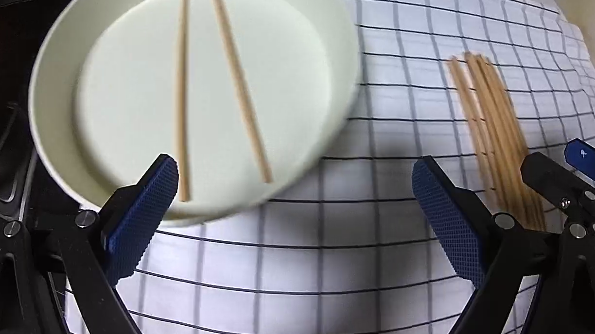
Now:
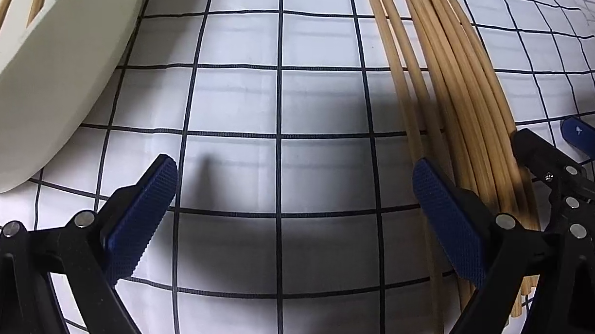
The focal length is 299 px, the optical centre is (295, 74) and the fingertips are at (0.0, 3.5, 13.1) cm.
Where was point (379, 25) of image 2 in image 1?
[459, 94]
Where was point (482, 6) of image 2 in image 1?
[511, 76]
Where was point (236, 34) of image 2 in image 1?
[389, 99]
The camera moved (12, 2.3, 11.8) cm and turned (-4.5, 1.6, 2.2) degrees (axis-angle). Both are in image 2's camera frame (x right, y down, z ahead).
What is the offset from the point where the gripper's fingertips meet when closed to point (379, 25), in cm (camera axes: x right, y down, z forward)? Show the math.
Match in image 1: (459, 94)
Lens distortion: too large to triangulate
Depth by eye ≈ 18.2 cm
Right of the camera ≈ 5.3 cm
Down from the camera ≈ -3.1 cm
Offset = (right, down, depth) - fingertips = (5.3, -3.1, 18.2) - (0.0, 3.5, 13.1) = (5.3, -6.6, 5.1) cm
Between the fingers? no
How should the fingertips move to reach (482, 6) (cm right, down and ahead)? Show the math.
Match in image 1: (511, 76)
Lens distortion: too large to triangulate
Depth by eye ≈ 20.2 cm
Right of the camera ≈ 15.0 cm
Down from the camera ≈ -5.5 cm
Offset = (right, down, depth) - fingertips = (15.0, -5.5, 20.2) - (0.0, 3.5, 13.1) = (15.0, -9.0, 7.1) cm
Between the fingers? no
